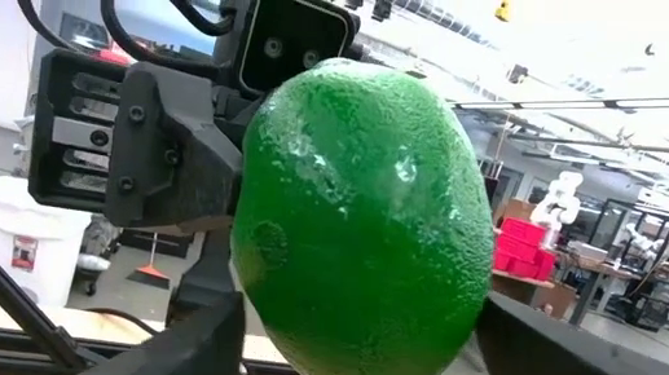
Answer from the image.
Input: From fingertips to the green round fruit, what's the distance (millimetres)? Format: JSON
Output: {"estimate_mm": 34}
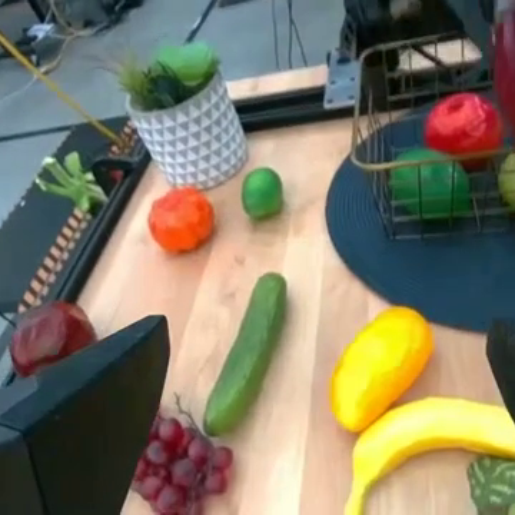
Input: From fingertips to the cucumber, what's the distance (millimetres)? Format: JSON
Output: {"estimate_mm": 294}
